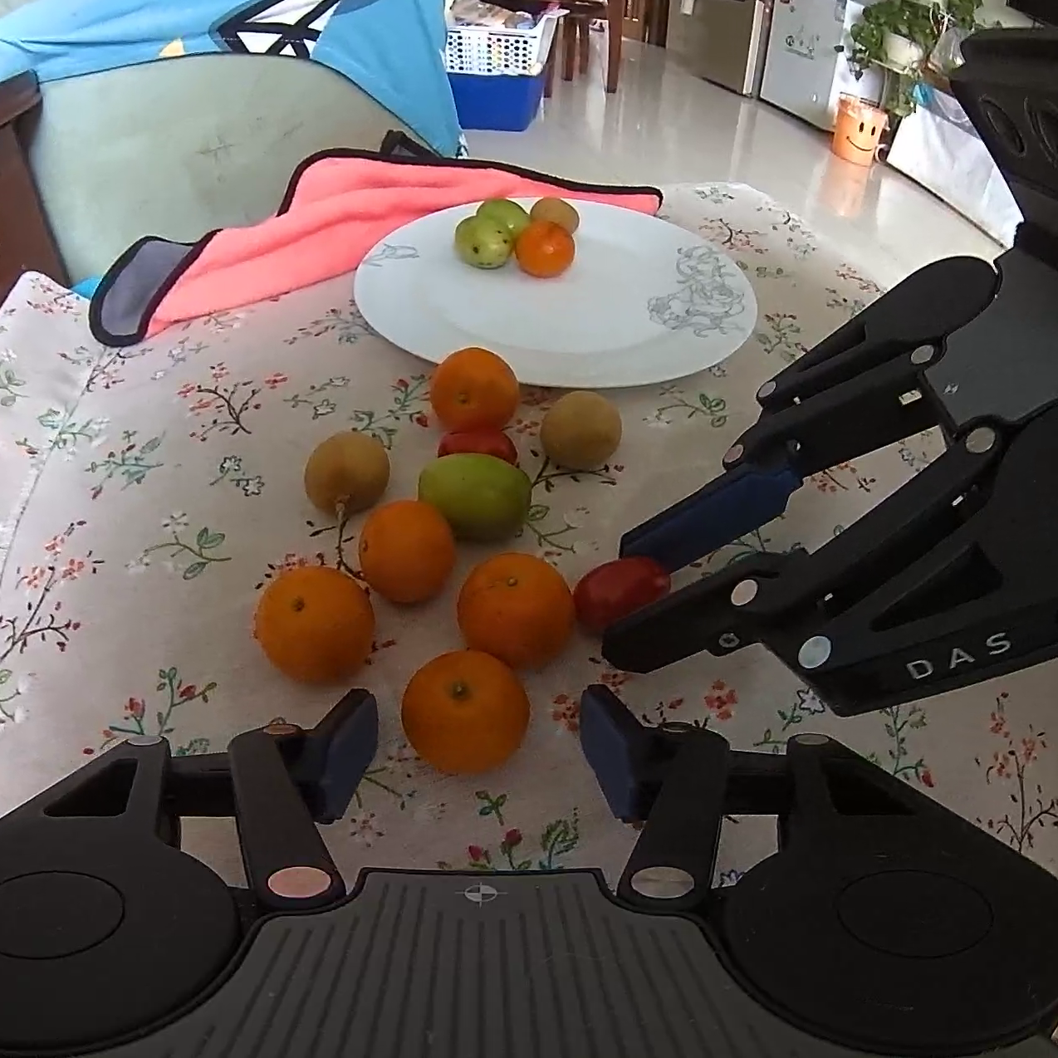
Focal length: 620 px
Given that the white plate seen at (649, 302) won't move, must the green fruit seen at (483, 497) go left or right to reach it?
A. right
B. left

A

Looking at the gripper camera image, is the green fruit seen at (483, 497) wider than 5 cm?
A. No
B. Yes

A

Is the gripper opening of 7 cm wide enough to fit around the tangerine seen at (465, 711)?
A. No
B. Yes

B

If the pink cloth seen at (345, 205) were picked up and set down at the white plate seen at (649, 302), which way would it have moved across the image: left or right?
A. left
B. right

B

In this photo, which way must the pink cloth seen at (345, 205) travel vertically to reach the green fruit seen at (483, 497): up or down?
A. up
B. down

B

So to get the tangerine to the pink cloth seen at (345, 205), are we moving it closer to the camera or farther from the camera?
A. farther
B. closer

A

